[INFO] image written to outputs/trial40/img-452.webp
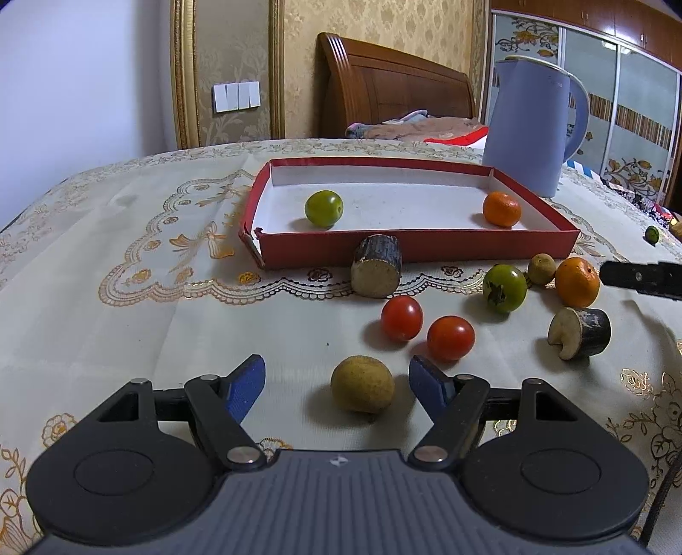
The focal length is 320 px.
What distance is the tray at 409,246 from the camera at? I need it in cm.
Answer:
about 23.9cm
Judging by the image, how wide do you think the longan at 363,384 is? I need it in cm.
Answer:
about 3.0cm
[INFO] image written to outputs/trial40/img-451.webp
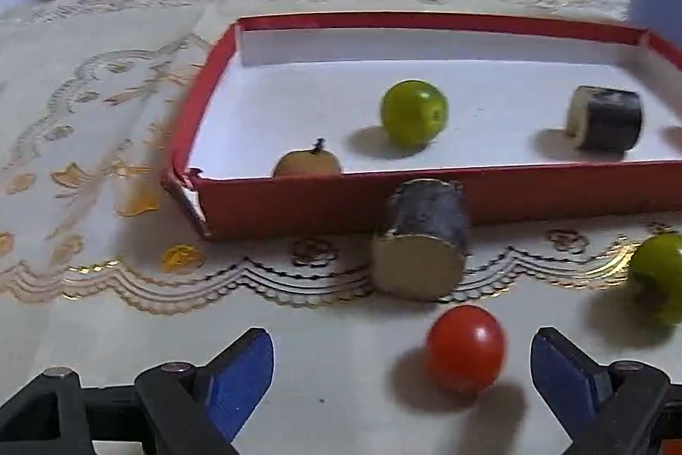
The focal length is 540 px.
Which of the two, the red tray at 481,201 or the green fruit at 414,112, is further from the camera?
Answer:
the green fruit
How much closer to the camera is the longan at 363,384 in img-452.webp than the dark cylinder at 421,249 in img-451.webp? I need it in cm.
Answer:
4.3cm
